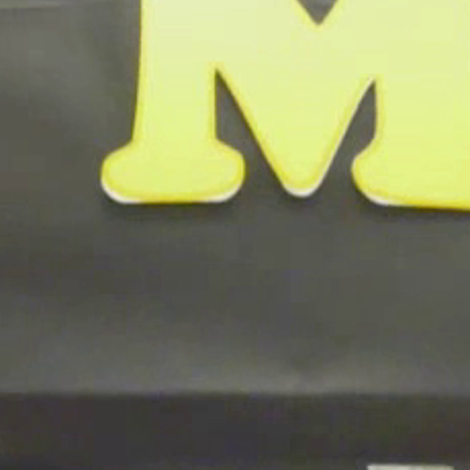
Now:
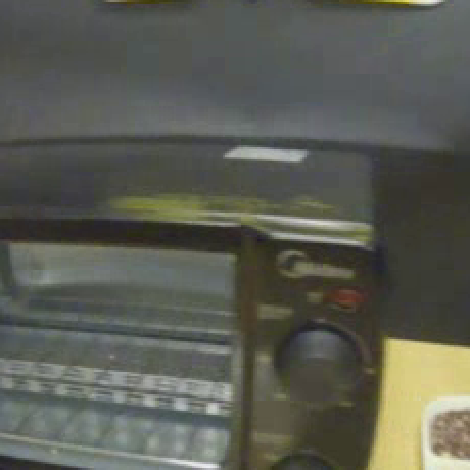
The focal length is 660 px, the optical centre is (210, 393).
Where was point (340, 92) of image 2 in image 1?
[406, 329]
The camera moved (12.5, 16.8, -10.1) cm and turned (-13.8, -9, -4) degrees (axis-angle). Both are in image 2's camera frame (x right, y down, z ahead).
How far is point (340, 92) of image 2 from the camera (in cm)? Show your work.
Match in image 1: (406, 329)
Lens distortion: too large to triangulate
Depth: about 57.5 cm
